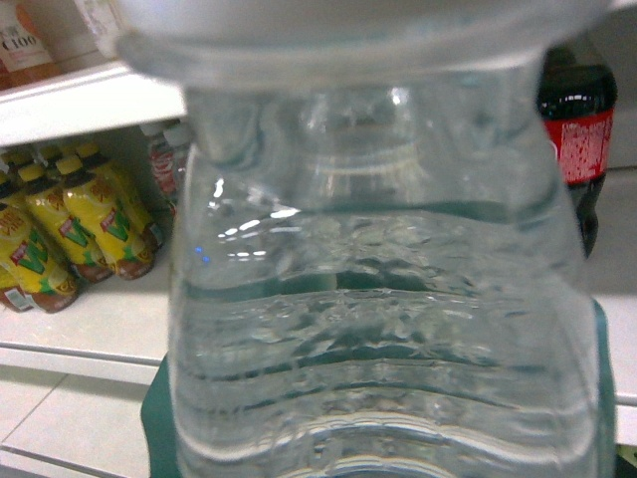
- Give me the depth of the spot at pixel (83, 450). Measure in meters.
= 0.705
- the camera and the spot at pixel (87, 405) less than 1 m apart?
= Yes
- depth from camera for the spot at pixel (178, 164)
Measure in meters.
= 0.468
- How far away does the spot at pixel (37, 194) sit from the point where this was shot, in meters?
= 0.577
- Can you tell how far the spot at pixel (113, 317) is from the camera, in meters?
= 0.572
- What's the distance from my viewpoint to the spot at pixel (62, 46), in meters?
= 0.646
